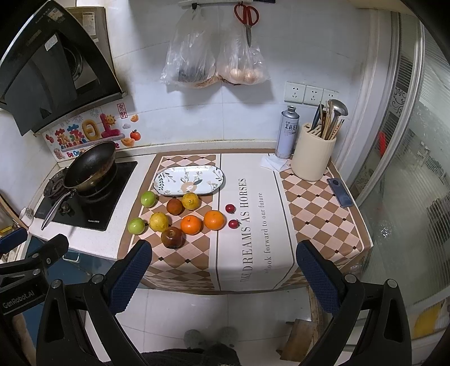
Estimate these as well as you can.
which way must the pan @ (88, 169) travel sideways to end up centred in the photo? right
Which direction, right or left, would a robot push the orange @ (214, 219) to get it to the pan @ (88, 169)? left
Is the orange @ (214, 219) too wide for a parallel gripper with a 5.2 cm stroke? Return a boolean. True
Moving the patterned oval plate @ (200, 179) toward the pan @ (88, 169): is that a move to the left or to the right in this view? left
